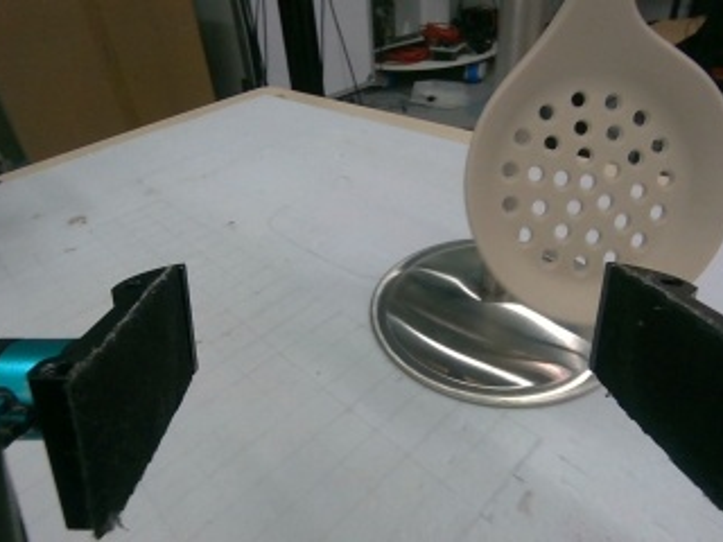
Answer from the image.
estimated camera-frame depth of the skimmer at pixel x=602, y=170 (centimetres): 22
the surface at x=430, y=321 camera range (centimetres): 28
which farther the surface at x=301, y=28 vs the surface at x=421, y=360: surface at x=301, y=28
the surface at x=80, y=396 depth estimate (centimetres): 6
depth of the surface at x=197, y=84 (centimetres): 190
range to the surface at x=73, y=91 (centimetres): 167
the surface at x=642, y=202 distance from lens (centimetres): 23
